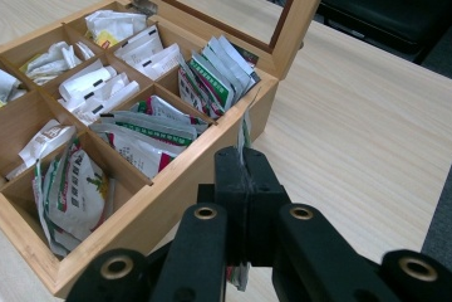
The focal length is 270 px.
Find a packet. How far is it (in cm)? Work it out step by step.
Position in the image: (155, 107)
Opposite edges: (140, 102), (208, 125)
Span in the image = √((208 - 140)² + (125 - 102)²) = 72 px
True span ≈ 6.0 cm
Distance = focal length · true span / span in the image = 270 · 6.0 / 72 = 22.5 cm
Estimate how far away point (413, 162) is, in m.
0.295
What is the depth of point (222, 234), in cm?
6.3
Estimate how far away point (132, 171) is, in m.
0.190
